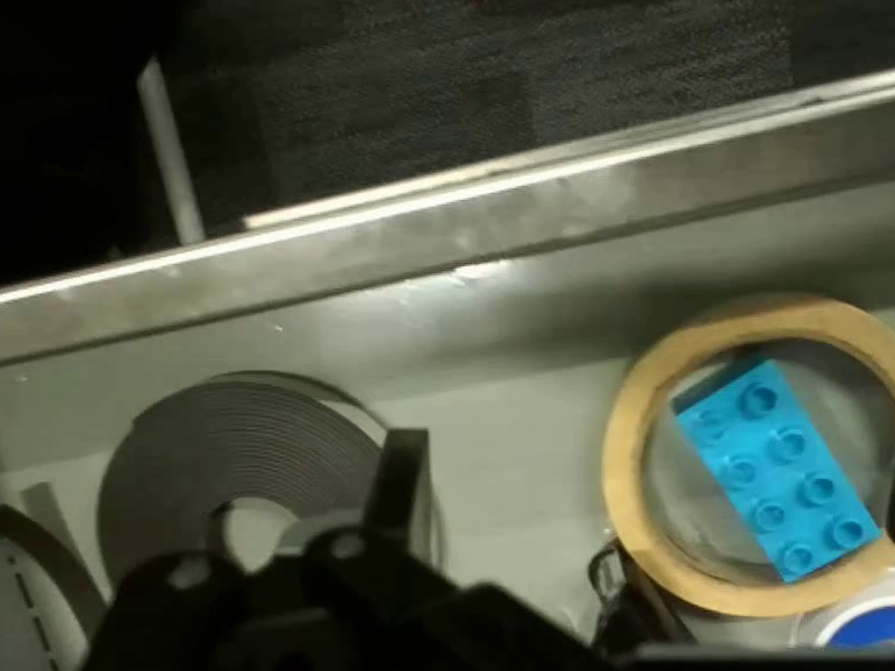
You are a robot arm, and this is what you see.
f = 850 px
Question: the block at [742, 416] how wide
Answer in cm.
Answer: 3.3 cm

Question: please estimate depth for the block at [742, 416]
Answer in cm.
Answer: 26.1 cm

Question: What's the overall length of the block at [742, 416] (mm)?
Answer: 64 mm

